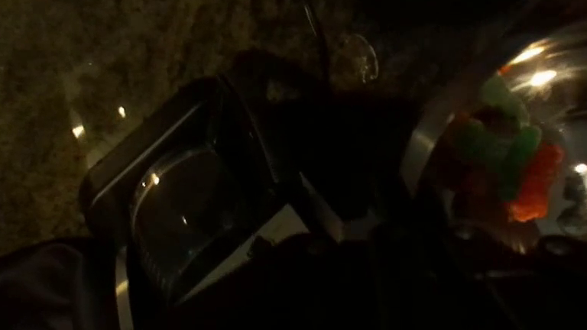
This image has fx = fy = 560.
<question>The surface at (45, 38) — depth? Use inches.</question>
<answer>about 19.0 inches</answer>
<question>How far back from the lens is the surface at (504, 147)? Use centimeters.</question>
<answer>about 17.6 centimeters</answer>
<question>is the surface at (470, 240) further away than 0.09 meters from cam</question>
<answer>yes</answer>
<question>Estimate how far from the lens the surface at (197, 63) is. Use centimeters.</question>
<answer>about 55.1 centimeters</answer>
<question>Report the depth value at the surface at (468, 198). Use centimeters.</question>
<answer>about 17.7 centimeters</answer>
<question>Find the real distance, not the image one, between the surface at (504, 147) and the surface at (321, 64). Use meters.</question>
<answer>about 0.448 meters</answer>
